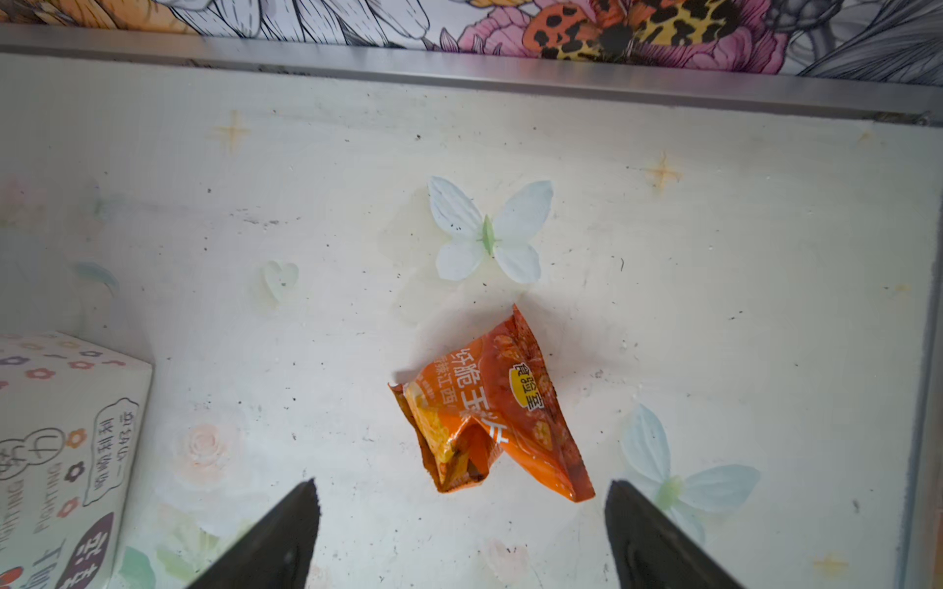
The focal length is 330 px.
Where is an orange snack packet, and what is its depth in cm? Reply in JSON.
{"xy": [492, 408], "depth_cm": 20.4}
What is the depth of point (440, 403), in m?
0.21
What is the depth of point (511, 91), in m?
0.28
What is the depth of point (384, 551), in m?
0.28
